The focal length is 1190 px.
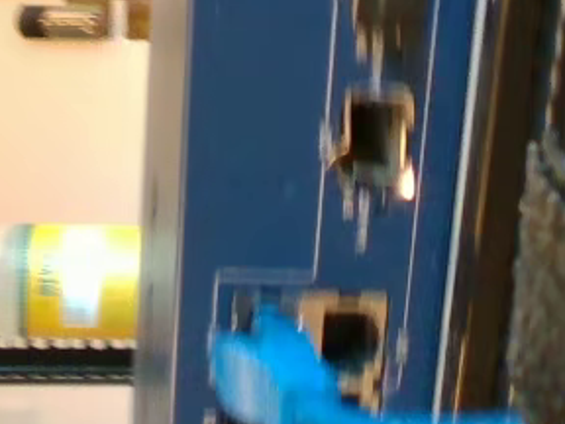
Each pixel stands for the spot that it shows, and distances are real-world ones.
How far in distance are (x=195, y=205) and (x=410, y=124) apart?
35 millimetres

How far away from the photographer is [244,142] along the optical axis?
18.2cm

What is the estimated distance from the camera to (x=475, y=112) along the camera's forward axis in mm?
178

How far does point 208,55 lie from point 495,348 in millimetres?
63

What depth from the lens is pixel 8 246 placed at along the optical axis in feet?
2.188

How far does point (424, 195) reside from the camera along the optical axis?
0.186 meters

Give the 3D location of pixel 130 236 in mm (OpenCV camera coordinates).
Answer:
(-88, 14, 687)

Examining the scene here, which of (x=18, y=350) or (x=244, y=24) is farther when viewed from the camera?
(x=18, y=350)

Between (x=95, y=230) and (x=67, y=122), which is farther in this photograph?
(x=67, y=122)

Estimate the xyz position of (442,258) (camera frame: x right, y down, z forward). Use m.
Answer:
(0.025, 0.007, 0.190)

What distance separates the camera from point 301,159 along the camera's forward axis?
18.4 centimetres

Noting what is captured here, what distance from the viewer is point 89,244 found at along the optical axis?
0.673 meters

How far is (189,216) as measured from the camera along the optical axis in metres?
0.185

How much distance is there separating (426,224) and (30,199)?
240.1 centimetres

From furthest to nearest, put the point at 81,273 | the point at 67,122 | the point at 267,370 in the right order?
the point at 67,122 → the point at 81,273 → the point at 267,370

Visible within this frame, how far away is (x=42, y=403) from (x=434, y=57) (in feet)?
8.954

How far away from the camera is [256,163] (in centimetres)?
18.3
